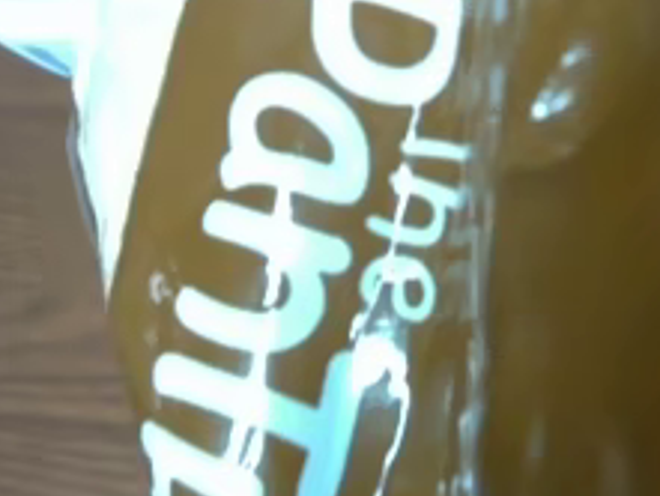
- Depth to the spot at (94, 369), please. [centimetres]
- It's 44.8 centimetres away.
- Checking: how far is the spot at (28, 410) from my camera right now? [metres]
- The spot at (28, 410) sits about 0.472 metres away.
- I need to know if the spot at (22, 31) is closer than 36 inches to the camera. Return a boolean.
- true
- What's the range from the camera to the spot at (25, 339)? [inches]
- The spot at (25, 339) sits about 18.8 inches away.
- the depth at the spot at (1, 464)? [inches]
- 18.8 inches or so.
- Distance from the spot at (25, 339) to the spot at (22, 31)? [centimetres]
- Close to 14.9 centimetres.
